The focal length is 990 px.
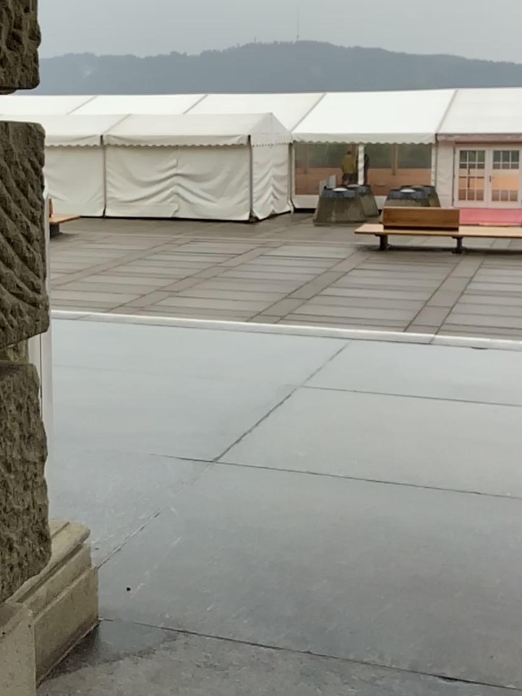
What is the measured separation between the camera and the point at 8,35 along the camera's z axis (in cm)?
176

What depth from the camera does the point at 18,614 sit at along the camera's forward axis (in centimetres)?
211

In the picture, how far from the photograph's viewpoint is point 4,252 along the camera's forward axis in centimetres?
188

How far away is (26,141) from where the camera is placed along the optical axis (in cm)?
195

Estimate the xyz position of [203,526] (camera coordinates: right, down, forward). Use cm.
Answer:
(-21, 63, 359)

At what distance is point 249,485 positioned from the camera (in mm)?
4012

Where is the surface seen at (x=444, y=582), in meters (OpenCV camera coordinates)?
(0.57, 0.72, 3.18)

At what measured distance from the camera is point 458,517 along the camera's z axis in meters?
3.68

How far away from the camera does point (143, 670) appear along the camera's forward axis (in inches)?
105

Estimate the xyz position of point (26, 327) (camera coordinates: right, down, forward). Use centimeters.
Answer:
(-48, -4, 201)

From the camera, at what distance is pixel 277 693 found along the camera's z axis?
8.44ft

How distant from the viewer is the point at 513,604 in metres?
3.03
